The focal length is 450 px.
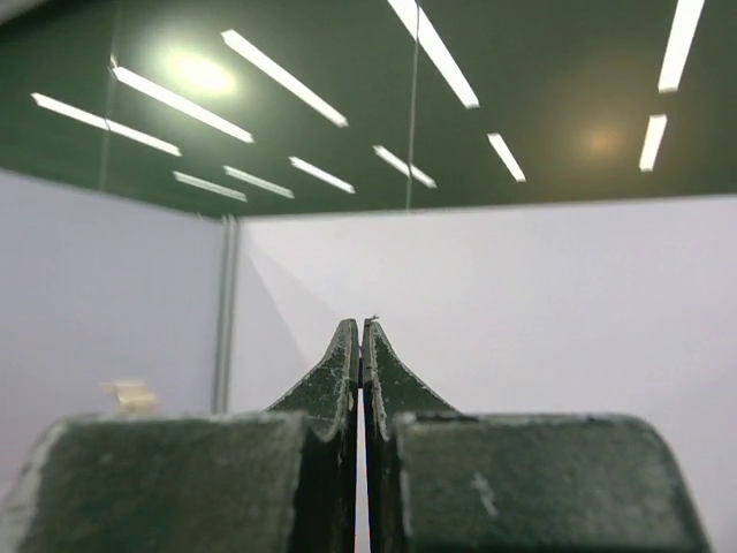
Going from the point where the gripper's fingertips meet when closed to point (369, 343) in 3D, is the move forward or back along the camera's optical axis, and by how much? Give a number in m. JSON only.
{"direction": "back", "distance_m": 0.026}

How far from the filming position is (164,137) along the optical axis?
1.991 meters

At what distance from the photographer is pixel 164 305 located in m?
0.909

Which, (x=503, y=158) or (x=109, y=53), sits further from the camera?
(x=109, y=53)

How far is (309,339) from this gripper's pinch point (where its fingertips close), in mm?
772

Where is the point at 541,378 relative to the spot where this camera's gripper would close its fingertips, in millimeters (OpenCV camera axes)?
(272, 138, 541)

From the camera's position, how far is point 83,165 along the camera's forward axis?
2.298m

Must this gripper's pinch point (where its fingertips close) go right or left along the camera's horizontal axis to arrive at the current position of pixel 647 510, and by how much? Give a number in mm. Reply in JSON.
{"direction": "right", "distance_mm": 21}

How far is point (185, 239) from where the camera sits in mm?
955

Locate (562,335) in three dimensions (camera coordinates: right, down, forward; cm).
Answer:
(29.7, 8.9, 67.8)

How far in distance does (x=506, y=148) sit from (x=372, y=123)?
1.356 ft

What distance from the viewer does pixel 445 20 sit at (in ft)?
3.843

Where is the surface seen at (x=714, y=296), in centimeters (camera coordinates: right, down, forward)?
(46.3, 2.6, 59.2)

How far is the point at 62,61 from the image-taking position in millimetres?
2417

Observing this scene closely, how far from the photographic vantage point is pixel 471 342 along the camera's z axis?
2.439 feet

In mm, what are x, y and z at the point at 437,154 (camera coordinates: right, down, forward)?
(183, -317, 1167)

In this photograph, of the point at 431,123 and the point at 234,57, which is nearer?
the point at 431,123

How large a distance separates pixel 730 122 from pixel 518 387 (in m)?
0.676

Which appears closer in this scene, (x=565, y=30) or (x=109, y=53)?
(x=565, y=30)

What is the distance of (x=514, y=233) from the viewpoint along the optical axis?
0.718 metres

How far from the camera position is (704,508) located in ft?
1.941

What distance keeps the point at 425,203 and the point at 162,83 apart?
4.868 feet

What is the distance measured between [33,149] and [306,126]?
1947 millimetres

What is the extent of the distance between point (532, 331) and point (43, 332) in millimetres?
791

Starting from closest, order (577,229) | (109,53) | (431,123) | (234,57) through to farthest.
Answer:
(577,229)
(431,123)
(234,57)
(109,53)

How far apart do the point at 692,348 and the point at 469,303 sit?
0.312 metres

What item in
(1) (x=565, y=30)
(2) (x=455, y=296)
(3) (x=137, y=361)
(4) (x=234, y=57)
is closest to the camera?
(2) (x=455, y=296)
